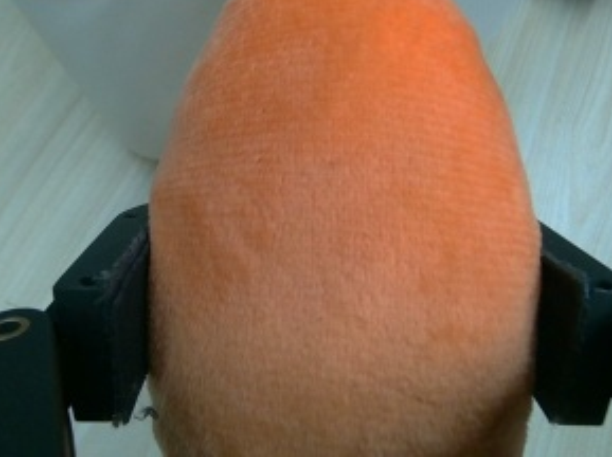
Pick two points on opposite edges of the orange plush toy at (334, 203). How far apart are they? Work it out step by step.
True span: about 6.3 cm
Edges: (151, 203), (528, 203)
Span in pixels = 528 - 151 = 377 px
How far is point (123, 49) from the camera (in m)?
0.159
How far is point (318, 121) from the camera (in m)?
0.070
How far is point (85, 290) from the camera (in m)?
0.066
